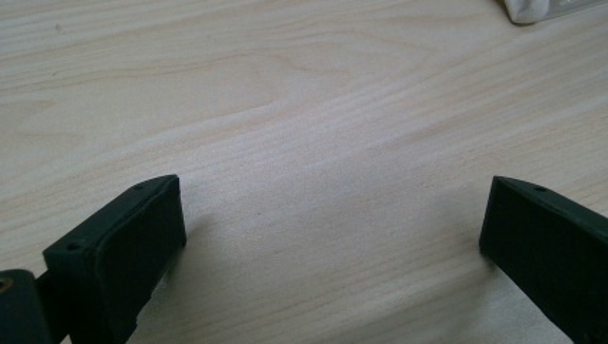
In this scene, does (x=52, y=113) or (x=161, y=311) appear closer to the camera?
(x=161, y=311)

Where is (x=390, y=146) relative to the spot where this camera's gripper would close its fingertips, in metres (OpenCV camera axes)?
(0.022, -0.017, 0.001)

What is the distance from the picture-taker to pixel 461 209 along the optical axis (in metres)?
0.10

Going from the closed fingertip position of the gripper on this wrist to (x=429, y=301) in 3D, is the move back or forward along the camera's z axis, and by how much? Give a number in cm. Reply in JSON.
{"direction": "back", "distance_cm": 2.2}

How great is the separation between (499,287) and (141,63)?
0.16 meters

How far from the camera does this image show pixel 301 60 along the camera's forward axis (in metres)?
0.13

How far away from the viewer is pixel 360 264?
96 mm

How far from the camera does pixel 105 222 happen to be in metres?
0.06

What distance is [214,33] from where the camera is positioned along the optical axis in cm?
14.0

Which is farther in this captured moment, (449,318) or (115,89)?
(115,89)

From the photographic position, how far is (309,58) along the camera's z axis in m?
0.13

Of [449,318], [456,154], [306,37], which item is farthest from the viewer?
[306,37]

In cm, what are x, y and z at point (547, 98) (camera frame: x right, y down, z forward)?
(9.8, -3.0, 12.4)

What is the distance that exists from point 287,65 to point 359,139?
46 mm

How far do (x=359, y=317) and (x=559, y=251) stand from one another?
2.05 inches

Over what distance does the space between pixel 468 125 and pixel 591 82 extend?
0.06m

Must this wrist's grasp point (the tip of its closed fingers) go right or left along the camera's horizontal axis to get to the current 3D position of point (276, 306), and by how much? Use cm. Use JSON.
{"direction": "left", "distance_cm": 1.8}

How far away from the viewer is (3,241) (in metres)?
0.10

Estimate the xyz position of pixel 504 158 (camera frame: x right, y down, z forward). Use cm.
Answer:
(7.3, -0.5, 11.2)

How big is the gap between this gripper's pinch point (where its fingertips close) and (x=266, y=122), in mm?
36

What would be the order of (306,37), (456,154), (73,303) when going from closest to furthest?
(73,303)
(456,154)
(306,37)

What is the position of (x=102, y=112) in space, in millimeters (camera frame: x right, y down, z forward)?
(-79, -24, 122)

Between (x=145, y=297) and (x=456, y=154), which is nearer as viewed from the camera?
(x=145, y=297)

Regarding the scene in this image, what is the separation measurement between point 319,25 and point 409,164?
0.256 ft

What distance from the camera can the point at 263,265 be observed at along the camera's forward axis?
0.10m

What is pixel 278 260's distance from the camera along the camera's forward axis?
9.7 centimetres

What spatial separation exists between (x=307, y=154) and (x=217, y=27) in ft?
0.26
